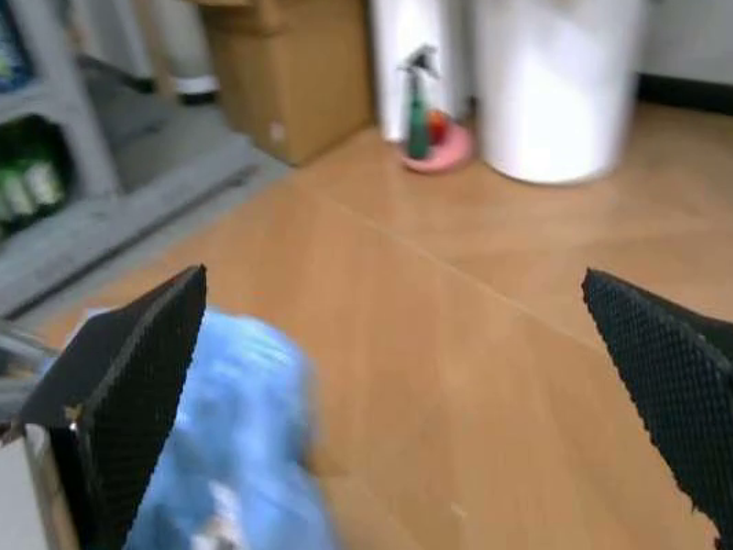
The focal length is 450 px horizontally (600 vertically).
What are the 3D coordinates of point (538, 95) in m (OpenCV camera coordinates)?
(0.391, -0.307, 1.011)

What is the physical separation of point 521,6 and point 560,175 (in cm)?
31.2

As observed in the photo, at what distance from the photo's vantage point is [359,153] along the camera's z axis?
1.39 metres

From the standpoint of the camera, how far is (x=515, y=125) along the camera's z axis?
107.4cm

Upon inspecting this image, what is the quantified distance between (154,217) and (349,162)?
57.9cm

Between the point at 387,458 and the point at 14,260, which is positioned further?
the point at 14,260

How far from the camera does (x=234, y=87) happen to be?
150.6 cm

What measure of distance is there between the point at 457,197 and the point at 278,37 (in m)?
0.60

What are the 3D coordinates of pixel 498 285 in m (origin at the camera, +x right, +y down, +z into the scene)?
(0.261, 0.015, 0.883)

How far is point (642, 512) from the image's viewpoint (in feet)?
1.84

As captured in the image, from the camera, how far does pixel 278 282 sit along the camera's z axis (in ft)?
3.30

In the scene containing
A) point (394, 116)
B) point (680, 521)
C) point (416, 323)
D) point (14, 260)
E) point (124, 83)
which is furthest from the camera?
point (124, 83)

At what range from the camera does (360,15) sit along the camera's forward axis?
136.7 centimetres

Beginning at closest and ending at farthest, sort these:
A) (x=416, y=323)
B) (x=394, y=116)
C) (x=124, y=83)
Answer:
(x=416, y=323) → (x=394, y=116) → (x=124, y=83)

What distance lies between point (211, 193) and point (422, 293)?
2.457 feet

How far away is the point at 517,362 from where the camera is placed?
29.55 inches

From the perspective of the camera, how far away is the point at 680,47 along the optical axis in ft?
4.00

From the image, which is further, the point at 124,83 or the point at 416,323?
the point at 124,83

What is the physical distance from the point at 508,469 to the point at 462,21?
1.04 metres

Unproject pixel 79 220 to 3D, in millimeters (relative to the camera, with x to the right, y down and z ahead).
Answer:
(-765, -109, 1131)

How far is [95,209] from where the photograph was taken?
1.15 meters

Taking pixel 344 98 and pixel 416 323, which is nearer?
pixel 416 323

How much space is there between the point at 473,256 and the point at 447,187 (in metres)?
0.26
